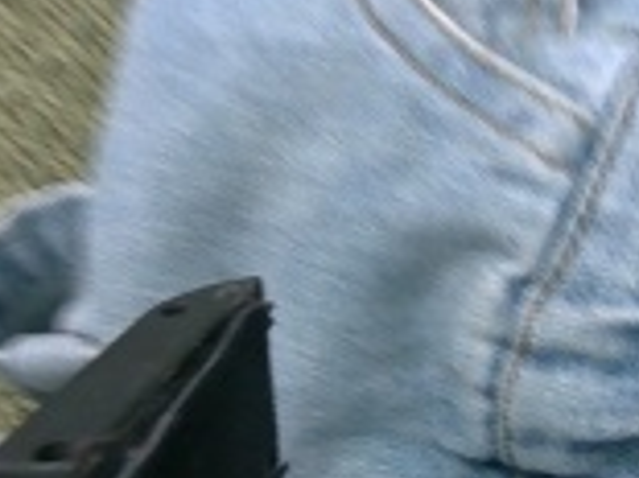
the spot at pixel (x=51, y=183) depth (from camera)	242mm.
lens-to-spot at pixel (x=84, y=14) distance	256mm.
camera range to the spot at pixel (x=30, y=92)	253mm.
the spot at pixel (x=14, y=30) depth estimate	262mm.
